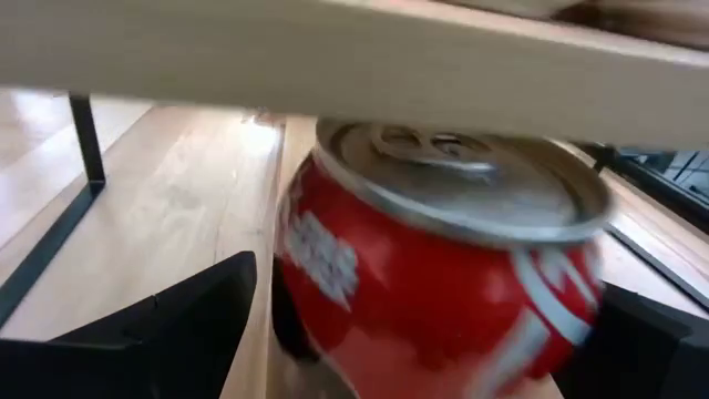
gripper tip distance to the can at (437, 287):
5.4 centimeters.
